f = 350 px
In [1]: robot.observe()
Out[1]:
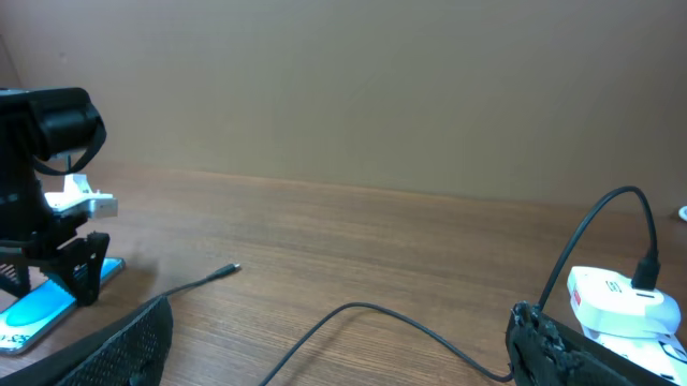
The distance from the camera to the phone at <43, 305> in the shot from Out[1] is 37 cm.
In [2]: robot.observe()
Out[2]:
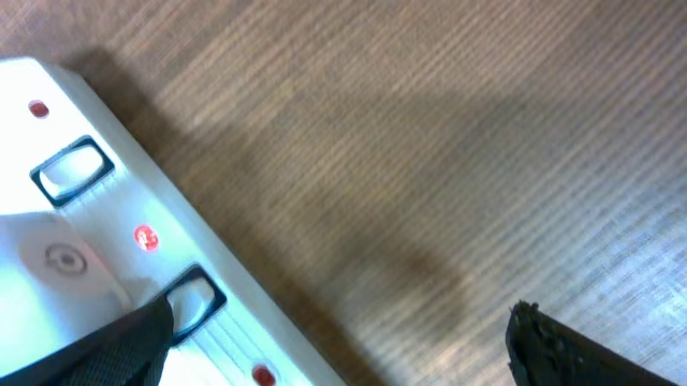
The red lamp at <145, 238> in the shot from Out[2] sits 10 cm from the camera.
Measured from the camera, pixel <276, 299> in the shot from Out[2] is 12 cm away.
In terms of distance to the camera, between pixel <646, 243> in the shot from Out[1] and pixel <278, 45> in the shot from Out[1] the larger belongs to pixel <278, 45> in the shot from Out[1].
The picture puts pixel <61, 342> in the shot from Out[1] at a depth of 33 cm.
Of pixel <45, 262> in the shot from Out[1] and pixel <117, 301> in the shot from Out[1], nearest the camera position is pixel <45, 262> in the shot from Out[1].
